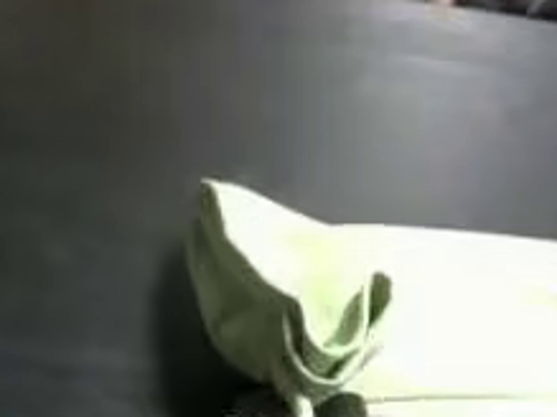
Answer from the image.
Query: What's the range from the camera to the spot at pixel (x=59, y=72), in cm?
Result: 40.8
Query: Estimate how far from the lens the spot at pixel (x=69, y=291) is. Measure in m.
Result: 0.261
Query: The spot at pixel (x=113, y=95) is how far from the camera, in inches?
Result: 15.5
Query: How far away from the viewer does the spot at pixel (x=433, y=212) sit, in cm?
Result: 34.5
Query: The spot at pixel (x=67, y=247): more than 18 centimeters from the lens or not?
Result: Yes.
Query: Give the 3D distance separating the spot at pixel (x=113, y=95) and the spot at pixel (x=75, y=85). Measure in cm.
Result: 1.9
